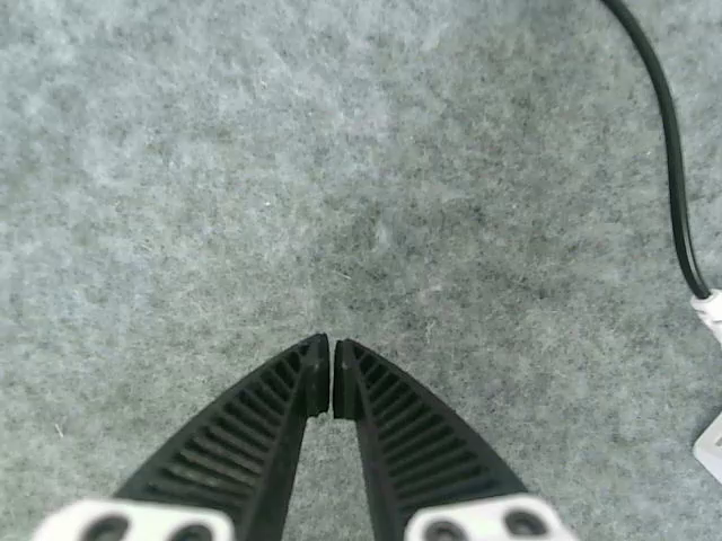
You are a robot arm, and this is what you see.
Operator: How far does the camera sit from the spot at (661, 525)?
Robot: about 155 mm
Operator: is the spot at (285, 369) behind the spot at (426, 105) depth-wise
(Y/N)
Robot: N
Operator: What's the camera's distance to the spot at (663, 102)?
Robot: about 148 mm
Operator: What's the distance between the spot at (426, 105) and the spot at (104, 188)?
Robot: about 91 mm
